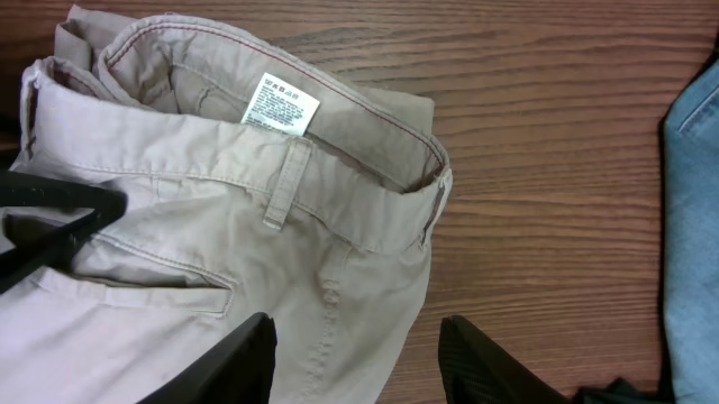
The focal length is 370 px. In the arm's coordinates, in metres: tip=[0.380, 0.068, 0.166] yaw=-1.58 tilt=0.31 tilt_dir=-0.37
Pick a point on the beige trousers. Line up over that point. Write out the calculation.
Beige trousers: pixel (225, 258)
Spot straight below the gripper: (332, 223)
Offset right in the picture ≈ -0.066 m
Offset up in the picture ≈ -0.020 m
Picture right, in the arm's axes = (cos(yaw), sin(yaw)) = (cos(-1.58), sin(-1.58)) = (-0.009, -1.000)
Picture up, in the arm's axes = (-sin(yaw), cos(yaw)) = (1.000, -0.009)
Move = offset right · picture right + offset up · picture up = -0.066 · (-0.009, -1.000) + (-0.020) · (1.000, -0.009) = (-0.019, 0.066) m
Target = tip + move = (0.380, 0.068) + (-0.019, 0.066) = (0.361, 0.134) m
Distance to move = √((-0.019)² + 0.066²) = 0.069 m
Lined up already (within 0.02 m)? 0.069 ≥ 0.02, so no
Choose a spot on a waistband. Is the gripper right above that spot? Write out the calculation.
Waistband: pixel (336, 192)
Spot straight below the gripper: (332, 223)
Offset right in the picture ≈ 0.003 m
Offset up in the picture ≈ 0.020 m
Picture right, in the arm's axes = (cos(yaw), sin(yaw)) = (cos(-1.58), sin(-1.58)) = (-0.009, -1.000)
Picture up, in the arm's axes = (-sin(yaw), cos(yaw)) = (1.000, -0.009)
Move = offset right · picture right + offset up · picture up = 0.003 · (-0.009, -1.000) + 0.020 · (1.000, -0.009) = (0.020, -0.003) m
Target = tip + move = (0.380, 0.068) + (0.020, -0.003) = (0.400, 0.065) m
Distance to move = √(0.020² + (-0.003)²) = 0.02022 m
Lined up (within 0.02 m)? 0.02022 ≥ 0.02, so no
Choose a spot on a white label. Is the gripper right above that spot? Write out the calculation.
White label: pixel (281, 107)
Spot straight below the gripper: (332, 223)
Offset right in the picture ≈ -0.032 m
Offset up in the picture ≈ 0.074 m
Picture right, in the arm's axes = (cos(yaw), sin(yaw)) = (cos(-1.58), sin(-1.58)) = (-0.009, -1.000)
Picture up, in the arm's axes = (-sin(yaw), cos(yaw)) = (1.000, -0.009)
Move = offset right · picture right + offset up · picture up = -0.032 · (-0.009, -1.000) + 0.074 · (1.000, -0.009) = (0.074, 0.031) m
Target = tip + move = (0.380, 0.068) + (0.074, 0.031) = (0.454, 0.099) m
Distance to move = √(0.074² + 0.031²) = 0.080 m
Lined up (within 0.02 m)? 0.080 ≥ 0.02, so no
